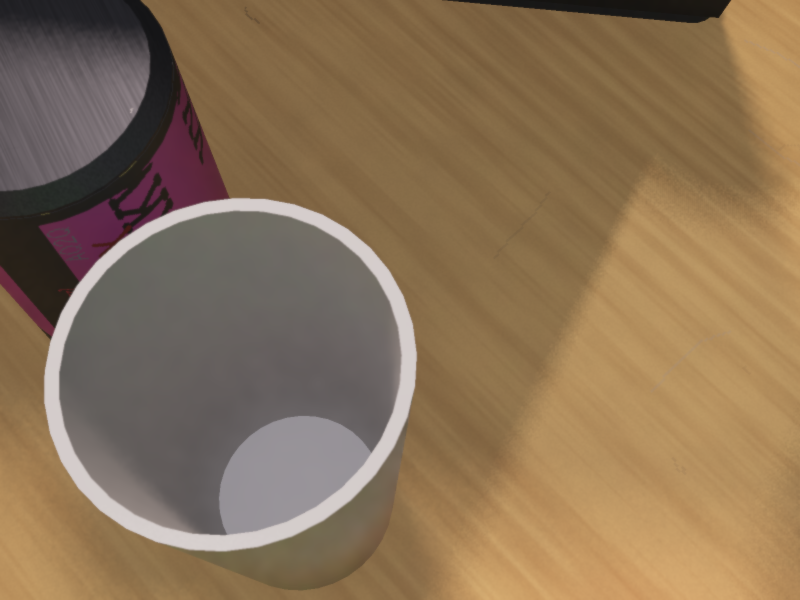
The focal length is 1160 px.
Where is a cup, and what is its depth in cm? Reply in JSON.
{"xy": [238, 389], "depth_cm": 32.0}
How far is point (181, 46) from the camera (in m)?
0.41
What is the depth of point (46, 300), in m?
0.29
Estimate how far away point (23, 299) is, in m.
0.30
